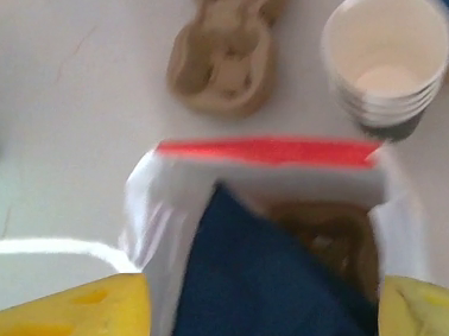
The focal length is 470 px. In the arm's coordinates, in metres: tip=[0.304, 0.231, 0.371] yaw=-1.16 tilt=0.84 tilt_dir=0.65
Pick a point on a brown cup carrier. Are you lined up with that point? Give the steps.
Brown cup carrier: pixel (339, 238)
Going straight down, the gripper lands at: (356, 296)
Error right in the image ≈ -0.018 m
Error up in the image ≈ 0.053 m
Image right, in the arm's axes = (cos(yaw), sin(yaw)) = (cos(-1.16), sin(-1.16)) = (0.399, -0.917)
Image up, in the arm's axes = (-sin(yaw), cos(yaw)) = (0.917, 0.399)
Move = error right × image right + error up × image up = -0.018 × (0.399, -0.917) + 0.053 × (0.917, 0.399) = (0.041, 0.038) m
Target = tip + move = (0.304, 0.231) + (0.041, 0.038) = (0.345, 0.269) m
Length of the move = √(0.041² + 0.038²) = 0.056 m
Lined up (within 0.02 m)? 0.056 ≥ 0.02, so no
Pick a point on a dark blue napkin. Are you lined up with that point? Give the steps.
Dark blue napkin: pixel (261, 321)
Going straight down, the gripper lands at: (356, 296)
Error right in the image ≈ -0.055 m
Error up in the image ≈ -0.014 m
Image right, in the arm's axes = (cos(yaw), sin(yaw)) = (cos(-1.16), sin(-1.16)) = (0.399, -0.917)
Image up, in the arm's axes = (-sin(yaw), cos(yaw)) = (0.917, 0.399)
Move = error right × image right + error up × image up = -0.055 × (0.399, -0.917) + (-0.014) × (0.917, 0.399) = (-0.035, 0.045) m
Target = tip + move = (0.304, 0.231) + (-0.035, 0.045) = (0.269, 0.276) m
Length of the move = √((-0.035)² + 0.045²) = 0.057 m
Lined up (within 0.02 m)? 0.057 ≥ 0.02, so no
